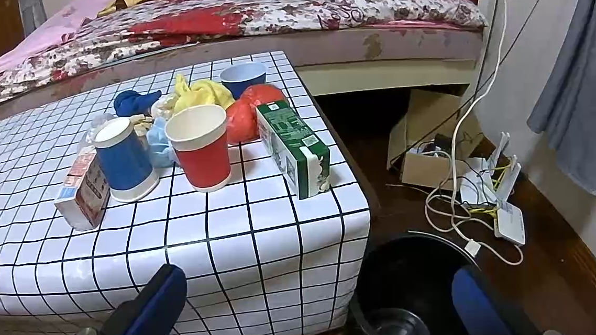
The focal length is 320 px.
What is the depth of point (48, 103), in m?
0.629
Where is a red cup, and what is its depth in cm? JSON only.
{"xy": [203, 150], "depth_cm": 30.9}
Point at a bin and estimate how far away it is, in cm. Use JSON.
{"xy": [412, 302], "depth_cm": 64.9}
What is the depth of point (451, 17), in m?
0.848
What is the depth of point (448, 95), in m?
1.066
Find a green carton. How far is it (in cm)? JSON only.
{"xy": [297, 150], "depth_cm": 31.8}
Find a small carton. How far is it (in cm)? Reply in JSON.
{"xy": [85, 189], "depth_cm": 29.7}
